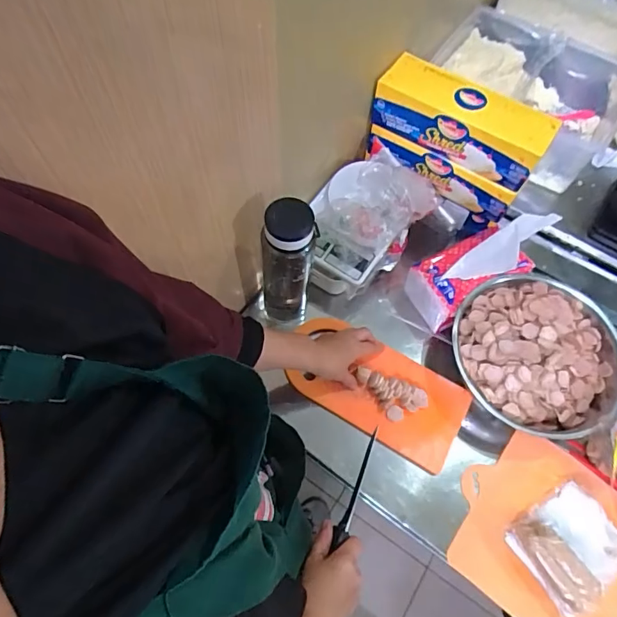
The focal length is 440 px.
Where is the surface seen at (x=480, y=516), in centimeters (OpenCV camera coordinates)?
(25.1, 30.3, 64.6)

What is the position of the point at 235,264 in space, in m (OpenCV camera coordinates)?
(-0.110, -0.067, 0.669)

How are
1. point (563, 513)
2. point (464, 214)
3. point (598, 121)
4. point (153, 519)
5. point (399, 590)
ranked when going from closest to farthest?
point (153, 519) → point (563, 513) → point (464, 214) → point (598, 121) → point (399, 590)

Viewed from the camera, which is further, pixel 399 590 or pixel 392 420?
pixel 399 590

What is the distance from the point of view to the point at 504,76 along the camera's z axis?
3.142 ft

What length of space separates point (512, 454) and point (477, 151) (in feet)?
1.538

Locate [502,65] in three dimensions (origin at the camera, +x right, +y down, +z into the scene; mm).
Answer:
(417, -523, 957)

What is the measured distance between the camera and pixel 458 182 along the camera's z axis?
759 millimetres

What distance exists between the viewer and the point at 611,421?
0.602 meters

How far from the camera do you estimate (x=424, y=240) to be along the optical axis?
0.873 metres

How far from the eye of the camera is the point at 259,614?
0.964 feet

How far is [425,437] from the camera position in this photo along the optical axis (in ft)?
2.244

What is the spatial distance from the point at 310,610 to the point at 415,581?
89.0 cm

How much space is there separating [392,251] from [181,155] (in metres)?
0.415

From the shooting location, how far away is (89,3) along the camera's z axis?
0.946 ft

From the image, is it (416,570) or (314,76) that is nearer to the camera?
(314,76)

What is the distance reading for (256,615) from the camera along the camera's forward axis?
291 millimetres

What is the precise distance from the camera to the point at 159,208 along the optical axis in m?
0.460

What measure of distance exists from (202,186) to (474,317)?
46.3 cm

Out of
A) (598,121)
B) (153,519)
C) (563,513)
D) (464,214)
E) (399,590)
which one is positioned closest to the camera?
(153,519)

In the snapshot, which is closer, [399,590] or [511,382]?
[511,382]

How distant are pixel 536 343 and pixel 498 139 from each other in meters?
0.309

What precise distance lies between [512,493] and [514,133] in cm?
53.2
